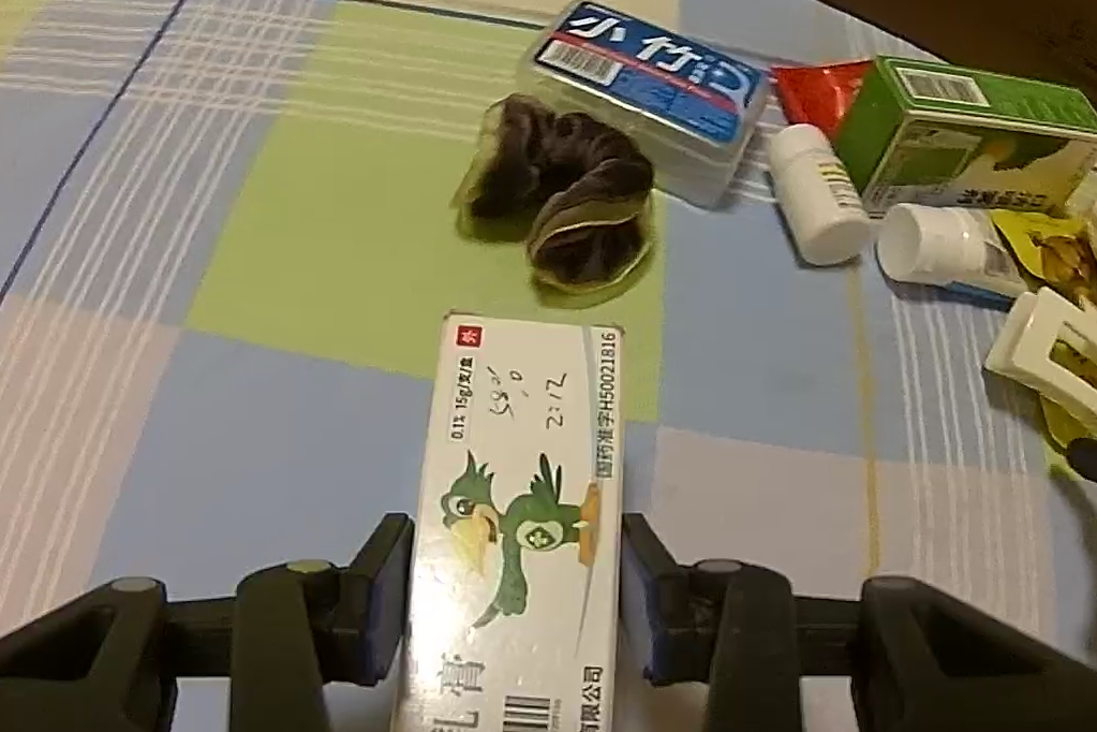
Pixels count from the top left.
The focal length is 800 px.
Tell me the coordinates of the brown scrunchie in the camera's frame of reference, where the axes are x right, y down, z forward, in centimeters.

(1.5, -5.1, 24.9)

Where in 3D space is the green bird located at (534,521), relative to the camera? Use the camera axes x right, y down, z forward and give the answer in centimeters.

(0.3, 3.2, 14.0)

